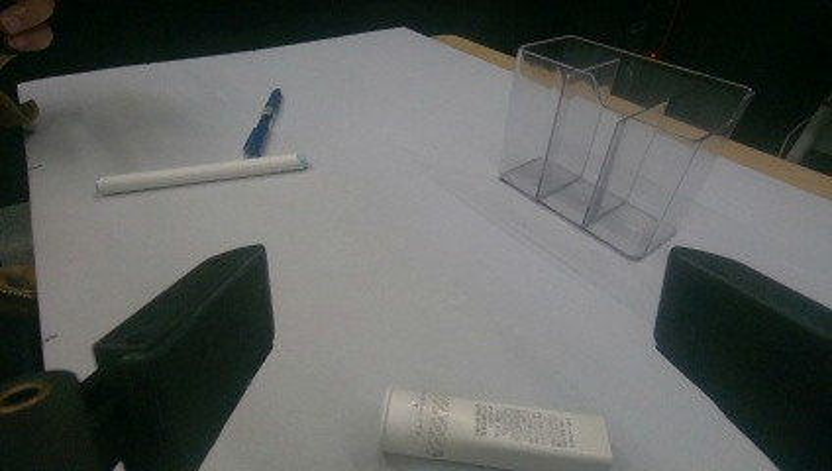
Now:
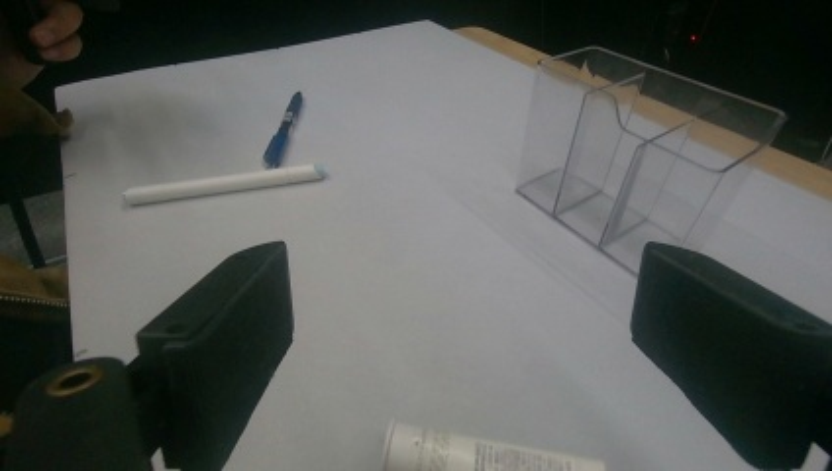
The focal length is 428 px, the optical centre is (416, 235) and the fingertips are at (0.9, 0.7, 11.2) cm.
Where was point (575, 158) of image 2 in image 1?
[555, 147]
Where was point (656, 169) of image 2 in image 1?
[633, 150]
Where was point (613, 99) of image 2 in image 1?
[592, 80]
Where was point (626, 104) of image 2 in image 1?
[605, 86]
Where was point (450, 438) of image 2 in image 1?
[449, 400]
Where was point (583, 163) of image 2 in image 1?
[563, 153]
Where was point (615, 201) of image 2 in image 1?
[594, 185]
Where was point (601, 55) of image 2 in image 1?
[577, 43]
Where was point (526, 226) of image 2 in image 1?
[511, 211]
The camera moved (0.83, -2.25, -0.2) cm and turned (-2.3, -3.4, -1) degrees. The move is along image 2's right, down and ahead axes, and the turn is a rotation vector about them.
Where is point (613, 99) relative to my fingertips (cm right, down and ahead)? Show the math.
In image 1: (592, 80)
Lens distortion: small
With the camera's turn undone = (592, 80) rotated by (2.3, 3.4, 1) degrees = (629, 59)
Disparity in y = 59 - 99 = -40 px
Pixels from centre = 59 - 235 = -176 px
Depth = (focal length * move down - pixels from centre * move ahead) / disparity = (428 * (-2.25) - (-176) * (-0.2)) / (-40) = (-963 - 35.2) / (-40) = -998.2 / (-40) = 25.0 cm
Right of the camera: about 11.6 cm
Down from the camera: about -8.0 cm
Offset = (right, down, depth) - fingertips = (11.6, -8.0, 25.0) - (0.9, 0.7, 11.2) = (10.7, -8.7, 13.8) cm
Is that point where the fingertips would close? no
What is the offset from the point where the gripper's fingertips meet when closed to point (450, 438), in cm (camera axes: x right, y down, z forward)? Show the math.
In image 1: (449, 400)
Lens distortion: small
With the camera's turn undone = (449, 400) rotated by (2.3, 3.4, 1) degrees = (471, 382)
Disparity in y = 382 - 438 = -56 px
Pixels from centre = 382 - 235 = 147 px
Depth = (focal length * move down - pixels from centre * move ahead) / disparity = (428 * (-2.25) - 147 * (-0.2)) / (-56) = (-963 - (-29.4)) / (-56) = -933.6 / (-56) = 16.7 cm
Right of the camera = (x - centre x) * depth / focal length = (450 - 416) * 16.7 / 428 = 1.3 cm
Down from the camera = (y - centre y) * depth / focal length = (438 - 235) * 16.7 / 428 = 7.9 cm
Offset = (right, down, depth) - fingertips = (1.3, 7.9, 16.7) - (0.9, 0.7, 11.2) = (0.4, 7.2, 5.5) cm
Is that point where the fingertips would close? no
